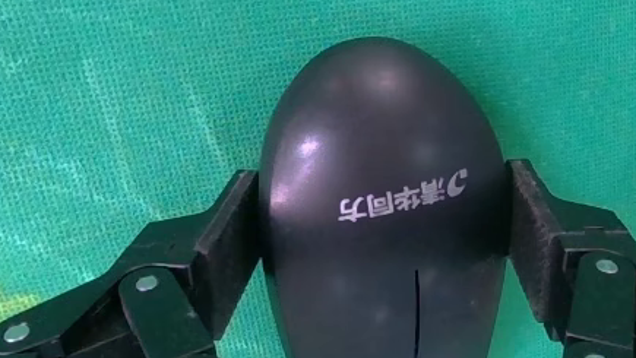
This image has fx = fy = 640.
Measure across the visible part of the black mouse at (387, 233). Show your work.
Physical size ≈ 5.7 cm
Opposite edges: (266, 245), (509, 223)
Size in the image = √((509 − 266)² + (245 − 223)²) = 244 px
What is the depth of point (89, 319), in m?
0.105
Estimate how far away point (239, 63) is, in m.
0.143
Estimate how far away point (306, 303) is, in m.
0.139
